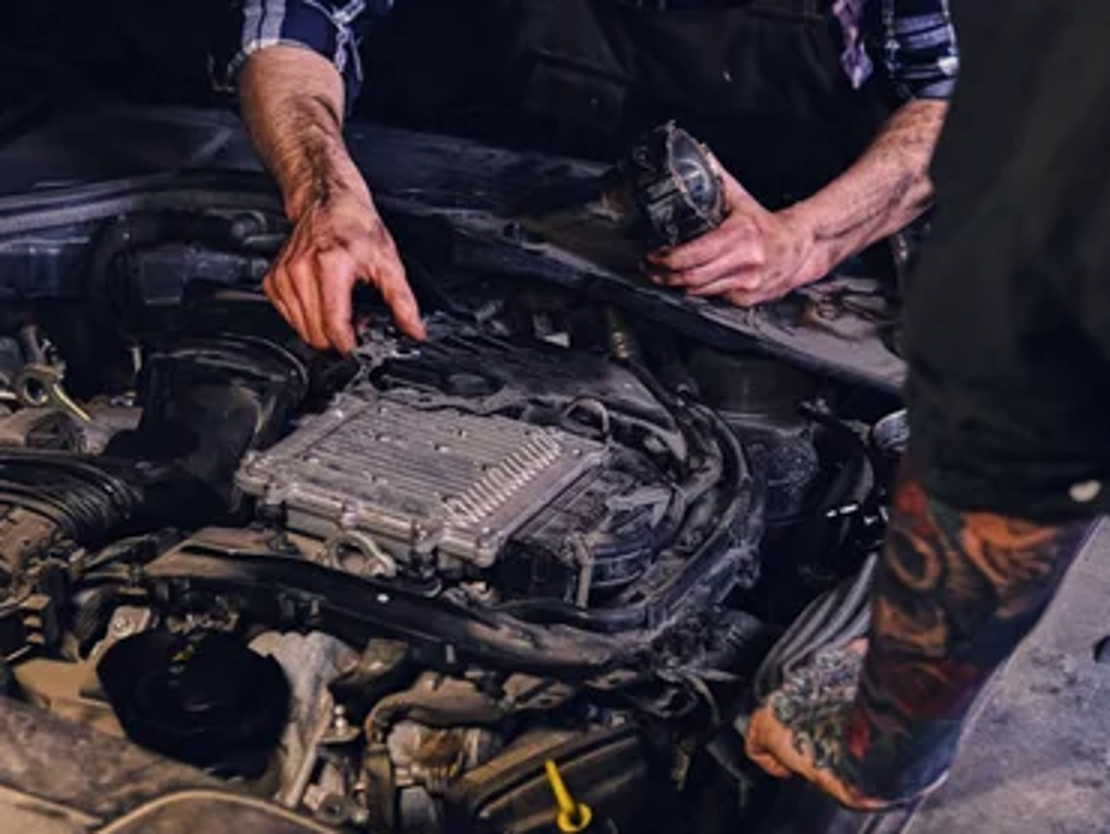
Q1. Camera-to-silver engine cover range? Round it.
A1. 1.9 metres

